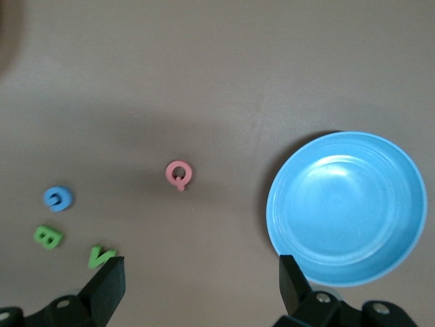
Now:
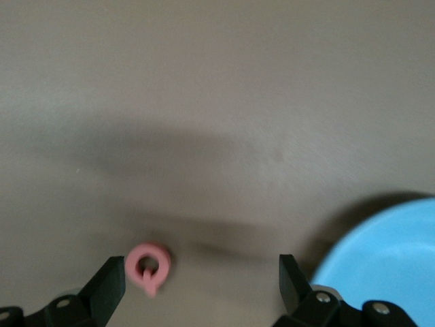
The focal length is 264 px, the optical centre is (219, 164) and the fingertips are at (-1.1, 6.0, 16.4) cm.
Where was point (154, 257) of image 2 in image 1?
[182, 168]
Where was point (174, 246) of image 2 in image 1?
[194, 163]
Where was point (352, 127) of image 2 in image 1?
[303, 90]
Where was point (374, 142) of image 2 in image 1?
[316, 100]
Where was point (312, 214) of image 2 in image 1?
[276, 144]
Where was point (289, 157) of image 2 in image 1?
[264, 108]
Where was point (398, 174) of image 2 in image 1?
[329, 118]
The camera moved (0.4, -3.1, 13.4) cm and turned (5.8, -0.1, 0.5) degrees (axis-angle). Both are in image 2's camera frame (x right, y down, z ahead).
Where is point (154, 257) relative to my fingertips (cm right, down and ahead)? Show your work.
Same point in image 1: (182, 168)
Lens distortion: small
With the camera's turn undone = (182, 168) rotated by (-5.8, 0.1, -0.5) degrees = (182, 195)
Shift in y = 195 - 257 = -62 px
Pixels from centre = 195 - 164 = 31 px
Depth = (focal length * move down - pixels from centre * move ahead) / shift = (264 * (-3.1) - 31 * 13.4) / (-62) = (-818.4 - 415.4) / (-62) = -1233.8 / (-62) = 19.9 cm
Right of the camera = (x - centre x) * depth / focal length = (154 - 219) * 19.9 / 264 = -4.9 cm
Down from the camera = (y - centre y) * depth / focal length = (257 - 164) * 19.9 / 264 = 7.0 cm
From the fingertips = (right, down, depth) - fingertips = (-4.9, 7.0, 19.9) - (-1.1, 6.0, 16.4) = (-3.8, 1.0, 3.5) cm
Is that point where the fingertips would close? no
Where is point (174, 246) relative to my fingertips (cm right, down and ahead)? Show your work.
Same point in image 1: (194, 163)
Lens distortion: small
With the camera's turn undone = (194, 163) rotated by (-5.8, 0.1, -0.5) degrees = (194, 190)
Shift in y = 190 - 246 = -56 px
Pixels from centre = 190 - 164 = 26 px
Depth = (focal length * move down - pixels from centre * move ahead) / shift = (264 * (-3.1) - 26 * 13.4) / (-56) = (-818.4 - 348.4) / (-56) = -1166.8 / (-56) = 20.8 cm
Right of the camera = (x - centre x) * depth / focal length = (174 - 219) * 20.8 / 264 = -3.5 cm
Down from the camera = (y - centre y) * depth / focal length = (246 - 164) * 20.8 / 264 = 6.5 cm
From the fingertips = (right, down, depth) - fingertips = (-3.5, 6.5, 20.8) - (-1.1, 6.0, 16.4) = (-2.4, 0.5, 4.4) cm
Is that point where the fingertips would close? no
